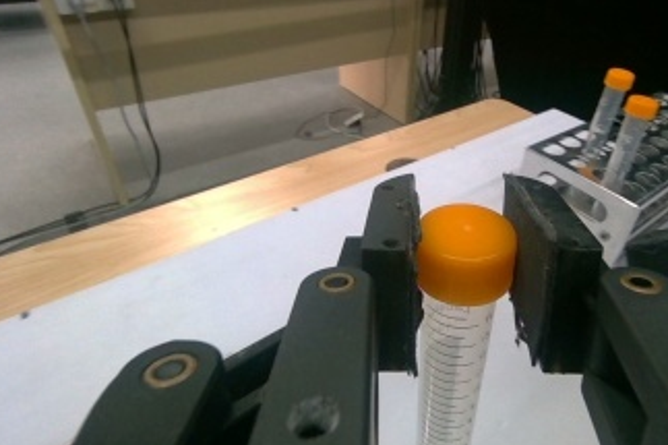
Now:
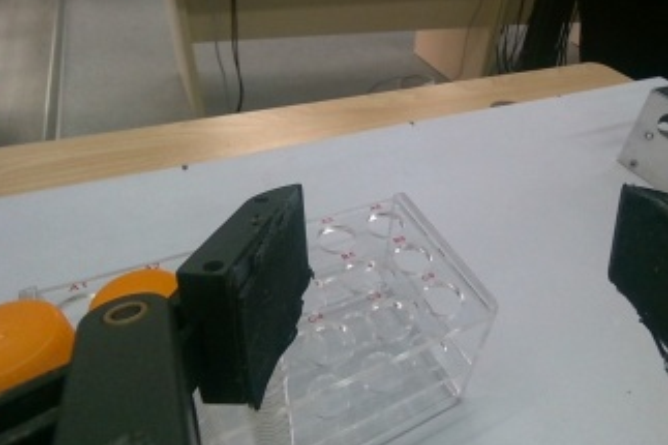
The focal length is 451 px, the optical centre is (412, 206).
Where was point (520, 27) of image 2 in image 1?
[437, 50]
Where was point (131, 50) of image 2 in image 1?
[34, 120]
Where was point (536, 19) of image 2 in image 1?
[448, 44]
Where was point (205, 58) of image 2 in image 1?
[112, 125]
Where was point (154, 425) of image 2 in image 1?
on the gripper
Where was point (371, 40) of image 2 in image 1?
[294, 77]
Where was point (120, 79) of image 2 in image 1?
[24, 154]
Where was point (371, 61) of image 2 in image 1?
[296, 99]
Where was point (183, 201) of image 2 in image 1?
[18, 363]
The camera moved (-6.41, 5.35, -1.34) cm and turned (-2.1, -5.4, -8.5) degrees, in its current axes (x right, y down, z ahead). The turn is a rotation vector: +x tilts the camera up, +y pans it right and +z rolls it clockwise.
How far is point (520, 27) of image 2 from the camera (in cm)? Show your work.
Same point in image 1: (437, 50)
Lens distortion: small
Without the rotation = (437, 50) rotated by (2.1, 5.4, 8.5) degrees = (505, 38)
Disparity in x = 505 - 520 = -15 px
Pixels from centre = 505 - 412 = 93 px
Depth = (focal length · move right - pixels from centre · move ahead) / disparity = (451 · (-6.41) - 93 · (-1.34)) / (-15) = (-2890.91 - (-124.62)) / (-15) = -2766.29 / (-15) = 184.4 cm
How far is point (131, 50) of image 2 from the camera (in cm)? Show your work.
Same point in image 1: (34, 120)
Lens distortion: small
Without the rotation = (34, 120) rotated by (2.1, 5.4, 8.5) degrees = (115, 60)
Disparity in x = 115 - 131 = -16 px
Pixels from centre = 115 - 412 = -297 px
Depth = (focal length · move right - pixels from centre · move ahead) / disparity = (451 · (-6.41) - (-297) · (-1.34)) / (-16) = (-2890.91 - 397.98) / (-16) = -3288.89 / (-16) = 205.6 cm
